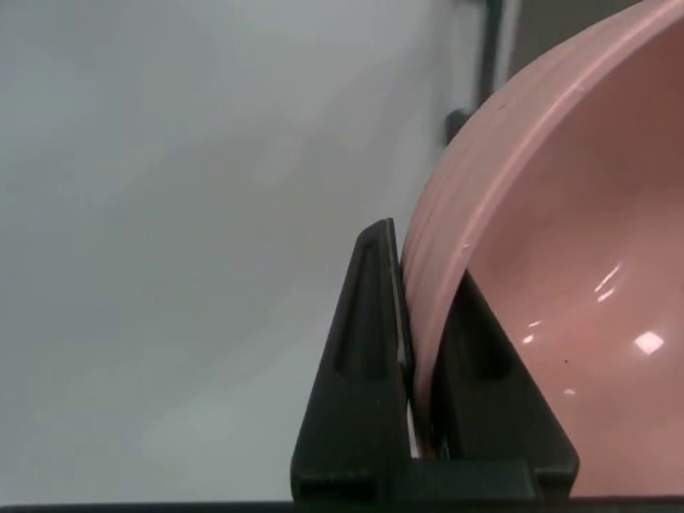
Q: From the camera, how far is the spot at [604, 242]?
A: 13.7 centimeters
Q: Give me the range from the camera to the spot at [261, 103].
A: 16.0 centimeters
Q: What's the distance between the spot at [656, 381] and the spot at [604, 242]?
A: 4.6 centimeters
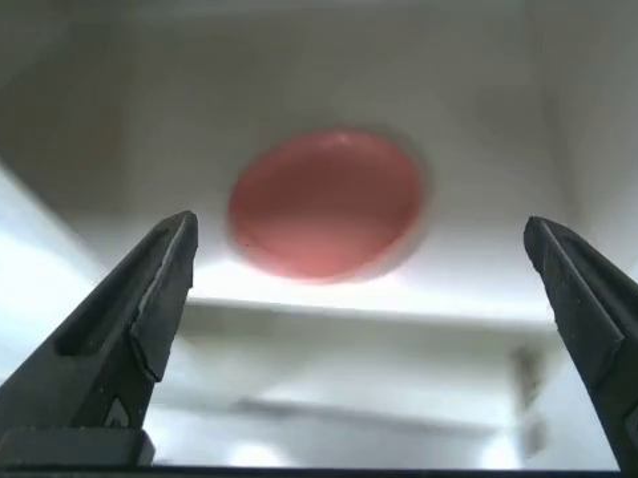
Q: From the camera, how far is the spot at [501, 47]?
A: 53.5 centimeters
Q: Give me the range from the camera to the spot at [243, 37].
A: 64.4 centimeters
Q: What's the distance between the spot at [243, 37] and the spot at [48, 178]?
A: 33.4 centimeters
